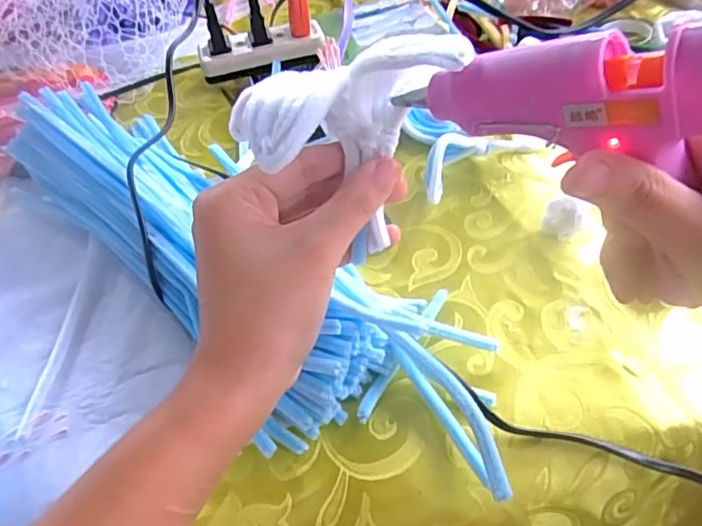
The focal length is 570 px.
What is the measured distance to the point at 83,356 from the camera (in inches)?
12.68

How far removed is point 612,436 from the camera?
264 millimetres

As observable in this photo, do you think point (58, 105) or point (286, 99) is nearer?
point (286, 99)

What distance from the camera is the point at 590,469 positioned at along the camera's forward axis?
261mm

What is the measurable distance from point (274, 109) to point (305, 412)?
0.467 ft

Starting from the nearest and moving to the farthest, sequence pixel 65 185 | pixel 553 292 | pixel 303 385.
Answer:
pixel 303 385, pixel 553 292, pixel 65 185

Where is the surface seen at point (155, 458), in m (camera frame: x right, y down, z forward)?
(-0.072, 0.072, 0.212)

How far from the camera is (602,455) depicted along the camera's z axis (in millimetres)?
261

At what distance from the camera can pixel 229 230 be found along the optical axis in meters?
0.232

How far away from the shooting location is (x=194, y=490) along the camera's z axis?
8.55 inches

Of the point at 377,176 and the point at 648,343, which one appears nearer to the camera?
the point at 377,176

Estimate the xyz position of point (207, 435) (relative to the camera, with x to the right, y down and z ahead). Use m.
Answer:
(-0.054, 0.065, 0.214)

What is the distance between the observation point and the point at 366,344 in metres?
0.286

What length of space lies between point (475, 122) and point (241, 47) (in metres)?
0.341

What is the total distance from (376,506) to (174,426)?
0.097 meters

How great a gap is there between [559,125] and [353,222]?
0.306 ft

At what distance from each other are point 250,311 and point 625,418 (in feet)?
0.595

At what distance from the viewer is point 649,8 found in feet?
1.880

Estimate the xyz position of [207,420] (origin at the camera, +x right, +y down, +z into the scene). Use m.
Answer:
(-0.054, 0.059, 0.215)

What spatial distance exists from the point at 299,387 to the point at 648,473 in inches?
6.53

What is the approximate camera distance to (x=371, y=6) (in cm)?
55.7

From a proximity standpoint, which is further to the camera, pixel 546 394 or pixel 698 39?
pixel 546 394

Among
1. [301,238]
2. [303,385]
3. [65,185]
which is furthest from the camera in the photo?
[65,185]
